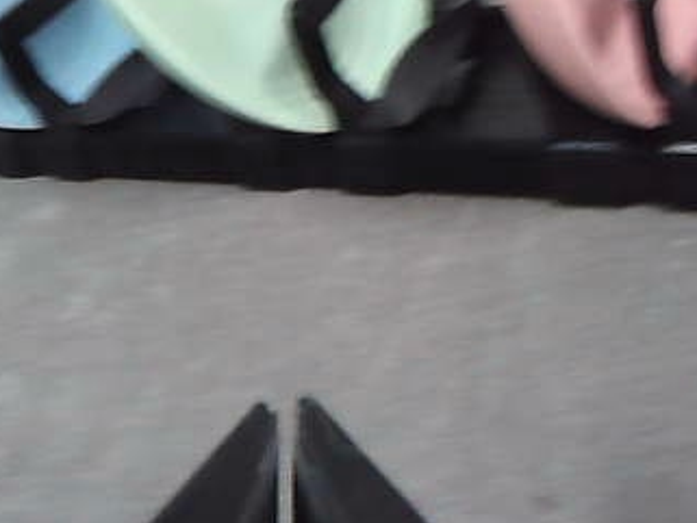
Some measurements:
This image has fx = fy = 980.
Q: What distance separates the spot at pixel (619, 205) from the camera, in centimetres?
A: 33.4
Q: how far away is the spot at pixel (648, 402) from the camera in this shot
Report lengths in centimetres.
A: 27.0
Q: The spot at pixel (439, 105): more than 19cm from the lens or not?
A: Yes
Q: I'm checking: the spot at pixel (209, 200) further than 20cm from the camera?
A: Yes
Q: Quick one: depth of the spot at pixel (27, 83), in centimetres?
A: 43.5
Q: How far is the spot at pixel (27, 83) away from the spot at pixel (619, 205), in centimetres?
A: 26.4
